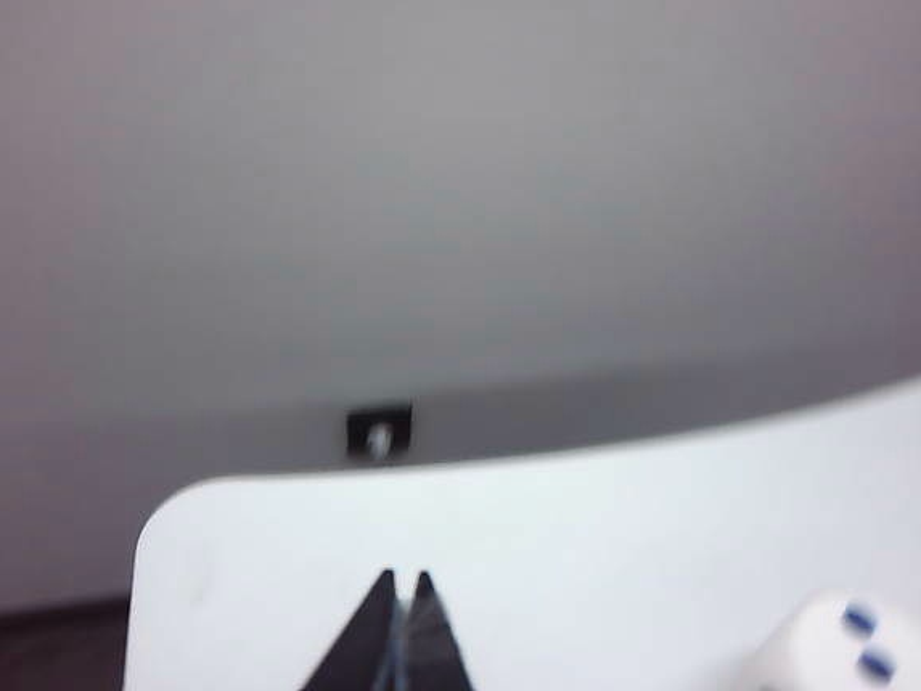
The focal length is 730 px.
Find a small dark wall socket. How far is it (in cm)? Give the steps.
Position in the image: (375, 429)
Opposite edges: (347, 432), (410, 432)
Apparent size = 410 - 347 = 63 px
Actual size ~ 8.3 cm
Distance from the camera = focal length * actual size / apparent size = 730 * 8.3 / 63 = 96.2 cm
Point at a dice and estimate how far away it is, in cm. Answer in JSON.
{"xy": [839, 643], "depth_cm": 35.5}
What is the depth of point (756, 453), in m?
0.572
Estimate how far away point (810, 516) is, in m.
0.525
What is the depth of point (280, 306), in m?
0.813
